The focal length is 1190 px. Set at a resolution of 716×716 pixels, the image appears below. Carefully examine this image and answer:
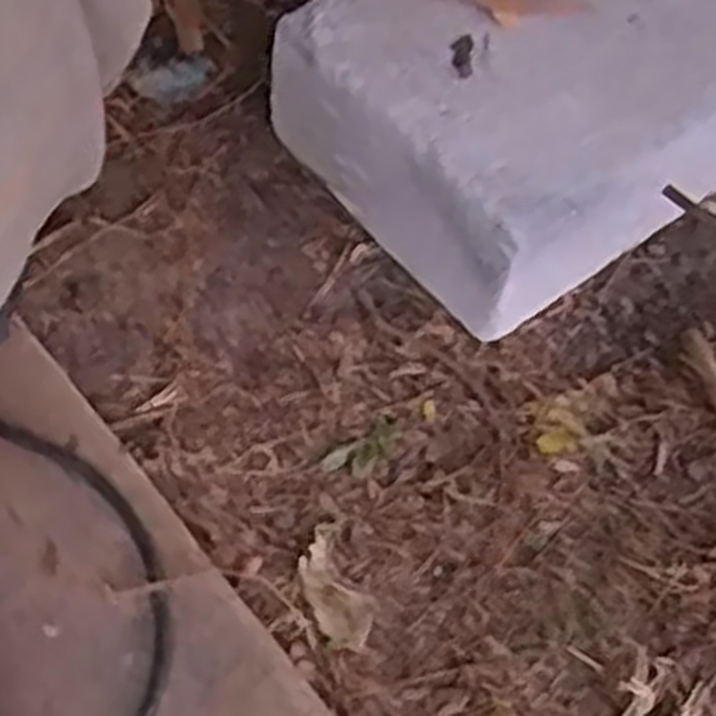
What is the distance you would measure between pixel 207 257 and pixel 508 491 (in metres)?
0.21

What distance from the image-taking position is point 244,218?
0.68m

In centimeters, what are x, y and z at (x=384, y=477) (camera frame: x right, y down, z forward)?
(1.3, 6.0, 59.7)

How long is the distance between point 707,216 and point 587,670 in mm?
312

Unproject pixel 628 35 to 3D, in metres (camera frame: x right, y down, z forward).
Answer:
(0.151, -0.180, 0.669)

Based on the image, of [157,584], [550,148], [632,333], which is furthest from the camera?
[632,333]

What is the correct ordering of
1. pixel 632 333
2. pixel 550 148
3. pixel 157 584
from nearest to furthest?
pixel 157 584, pixel 550 148, pixel 632 333

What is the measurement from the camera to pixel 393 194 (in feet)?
2.12

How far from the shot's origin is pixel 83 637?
516 mm

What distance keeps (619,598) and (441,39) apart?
30.7 cm

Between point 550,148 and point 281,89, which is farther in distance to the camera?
point 281,89

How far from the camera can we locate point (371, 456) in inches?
23.78

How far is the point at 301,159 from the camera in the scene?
27.72 inches

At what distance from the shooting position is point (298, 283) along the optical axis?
67.0cm

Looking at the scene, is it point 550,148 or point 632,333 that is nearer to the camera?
point 550,148

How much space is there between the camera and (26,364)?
23.56 inches

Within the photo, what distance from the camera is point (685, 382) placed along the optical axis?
650 millimetres

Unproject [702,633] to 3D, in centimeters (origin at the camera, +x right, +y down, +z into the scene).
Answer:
(16.0, 12.8, 56.1)

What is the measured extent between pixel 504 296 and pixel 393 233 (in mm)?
86

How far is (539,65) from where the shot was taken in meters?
0.64

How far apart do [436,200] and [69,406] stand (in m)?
0.21

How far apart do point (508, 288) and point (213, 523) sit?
19.1 cm

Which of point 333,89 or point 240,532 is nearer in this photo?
point 240,532
